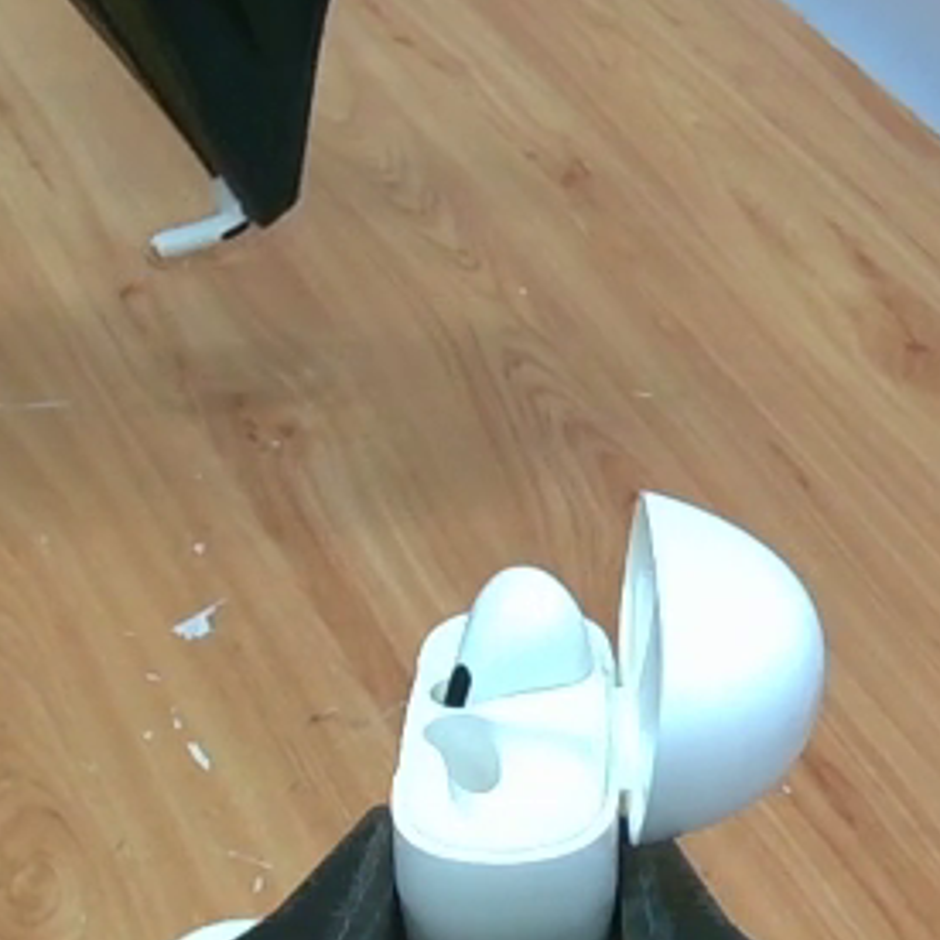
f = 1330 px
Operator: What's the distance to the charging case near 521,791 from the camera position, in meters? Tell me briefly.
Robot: Measured from the camera, the charging case near 521,791 is 0.117 m away.
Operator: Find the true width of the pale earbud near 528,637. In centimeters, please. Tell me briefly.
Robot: The estimated width of the pale earbud near 528,637 is 1.3 cm.
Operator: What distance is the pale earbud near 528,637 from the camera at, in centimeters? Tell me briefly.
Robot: Relative to the camera, the pale earbud near 528,637 sits at a depth of 13.2 cm.
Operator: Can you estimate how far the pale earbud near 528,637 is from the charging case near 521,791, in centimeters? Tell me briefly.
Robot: distance from the charging case near 521,791 to the pale earbud near 528,637 is roughly 2.0 cm
